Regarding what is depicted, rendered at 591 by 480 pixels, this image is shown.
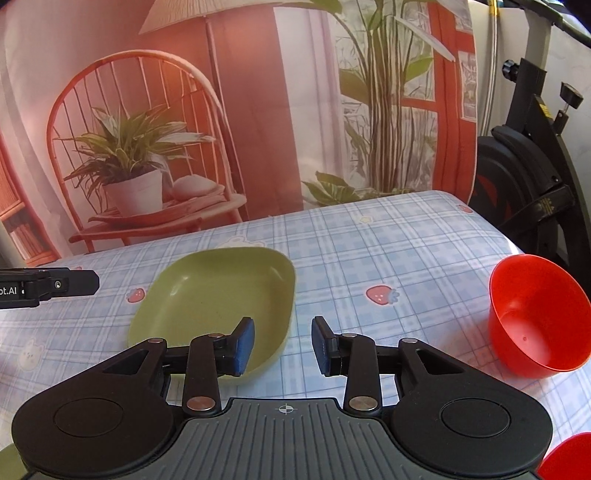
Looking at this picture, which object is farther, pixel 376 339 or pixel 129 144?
pixel 129 144

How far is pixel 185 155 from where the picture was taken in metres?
0.469

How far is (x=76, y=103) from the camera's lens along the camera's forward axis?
1.171ft

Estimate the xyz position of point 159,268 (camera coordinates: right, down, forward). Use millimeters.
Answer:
(-161, 14, 333)

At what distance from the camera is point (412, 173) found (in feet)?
1.675

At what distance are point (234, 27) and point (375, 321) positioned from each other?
1.526 feet

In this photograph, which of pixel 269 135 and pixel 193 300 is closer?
pixel 193 300

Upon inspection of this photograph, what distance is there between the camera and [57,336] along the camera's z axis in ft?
0.841

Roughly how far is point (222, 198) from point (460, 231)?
0.428m

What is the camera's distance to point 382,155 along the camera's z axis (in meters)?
0.494

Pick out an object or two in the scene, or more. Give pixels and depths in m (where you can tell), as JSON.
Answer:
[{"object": "exercise bike", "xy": [524, 147]}, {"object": "worktop", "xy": [369, 243], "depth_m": 0.307}, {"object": "green plate", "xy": [218, 291], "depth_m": 0.270}, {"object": "printed backdrop", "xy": [221, 110], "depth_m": 0.423}, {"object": "red bowl", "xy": [535, 317]}]

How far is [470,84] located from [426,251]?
0.410 metres

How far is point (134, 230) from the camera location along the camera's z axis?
1.804 feet

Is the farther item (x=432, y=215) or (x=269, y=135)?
(x=269, y=135)

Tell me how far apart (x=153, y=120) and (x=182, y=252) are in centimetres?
26.5

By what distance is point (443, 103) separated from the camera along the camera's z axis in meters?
0.408

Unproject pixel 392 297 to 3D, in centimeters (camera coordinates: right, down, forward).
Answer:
(10.0, 3.7, 24.0)

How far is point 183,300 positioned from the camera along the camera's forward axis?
0.266 meters
